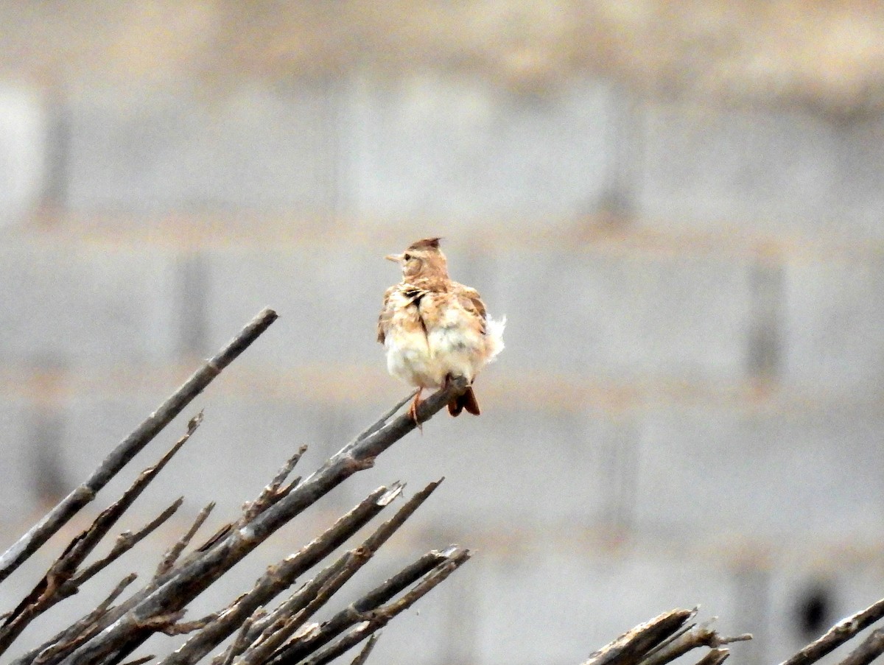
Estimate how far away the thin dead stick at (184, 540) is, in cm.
1616.0
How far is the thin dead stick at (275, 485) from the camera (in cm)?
1546.7
